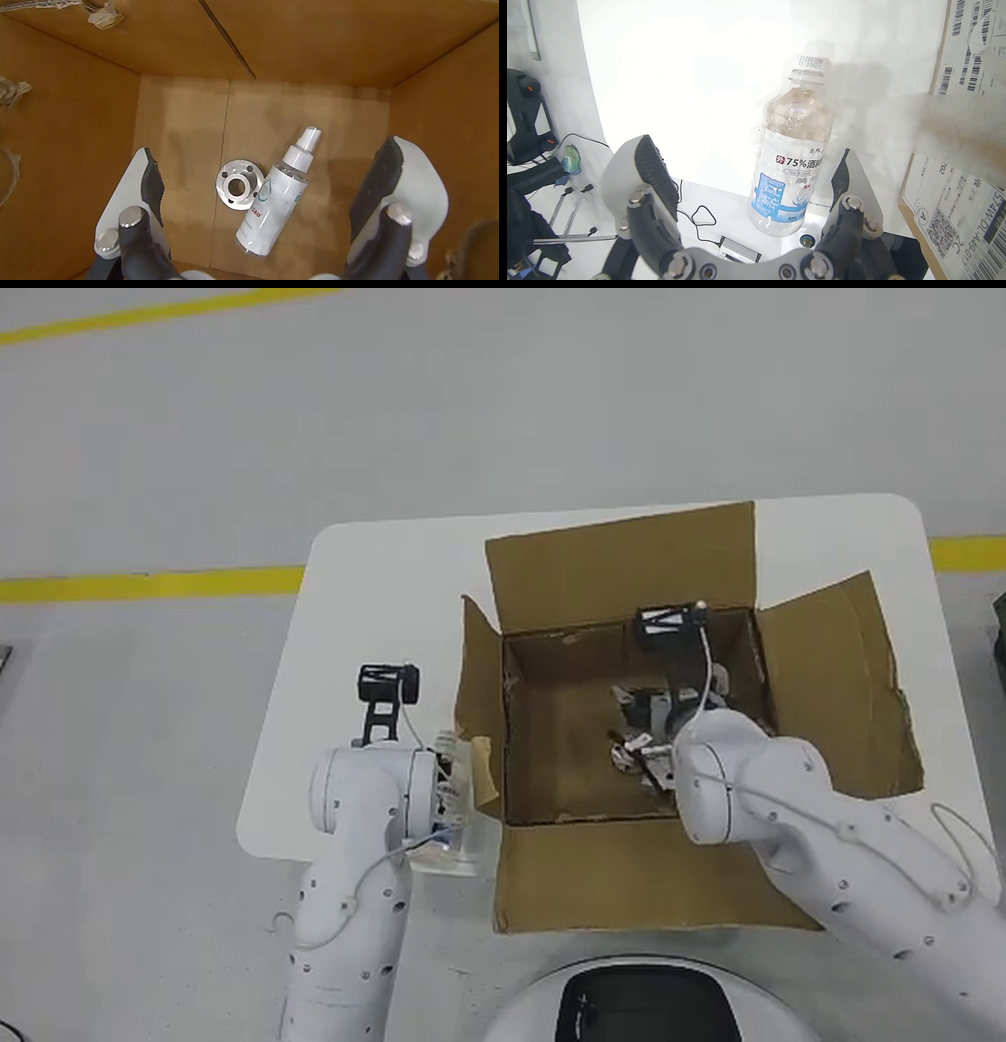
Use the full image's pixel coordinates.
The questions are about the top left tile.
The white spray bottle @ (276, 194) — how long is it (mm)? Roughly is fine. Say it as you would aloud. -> one hundred thirty-three millimetres
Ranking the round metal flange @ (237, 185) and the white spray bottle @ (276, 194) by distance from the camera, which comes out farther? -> the round metal flange
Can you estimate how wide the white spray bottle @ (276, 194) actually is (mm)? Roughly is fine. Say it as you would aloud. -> thirty-seven millimetres
